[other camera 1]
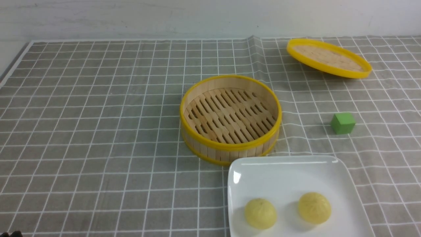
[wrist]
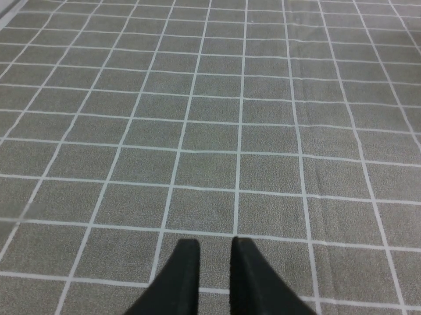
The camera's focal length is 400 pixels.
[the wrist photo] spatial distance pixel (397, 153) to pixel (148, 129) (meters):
0.205
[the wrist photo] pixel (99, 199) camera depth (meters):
0.282
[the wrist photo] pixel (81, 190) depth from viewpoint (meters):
0.288
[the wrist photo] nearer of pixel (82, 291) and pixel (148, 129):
pixel (82, 291)
